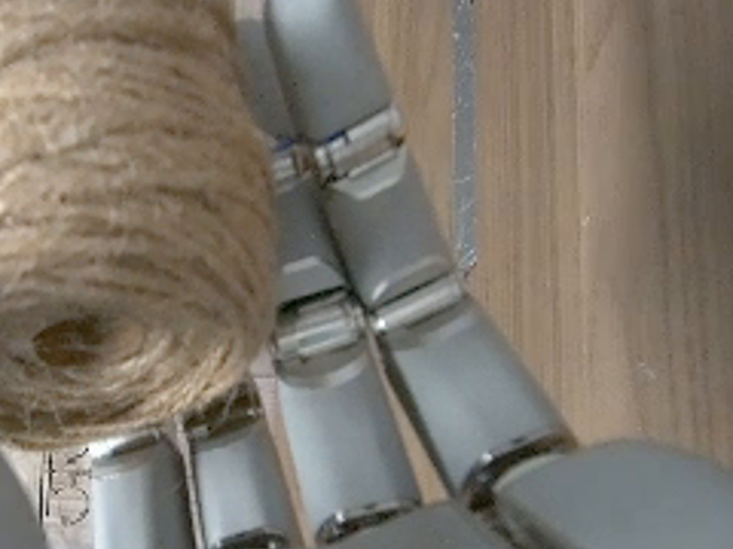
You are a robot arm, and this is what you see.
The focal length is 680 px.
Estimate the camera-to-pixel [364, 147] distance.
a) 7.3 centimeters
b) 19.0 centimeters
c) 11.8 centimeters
c
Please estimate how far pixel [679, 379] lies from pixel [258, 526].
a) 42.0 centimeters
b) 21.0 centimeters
b
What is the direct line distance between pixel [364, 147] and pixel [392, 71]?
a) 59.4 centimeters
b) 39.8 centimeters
b
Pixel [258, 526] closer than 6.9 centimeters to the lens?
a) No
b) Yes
a
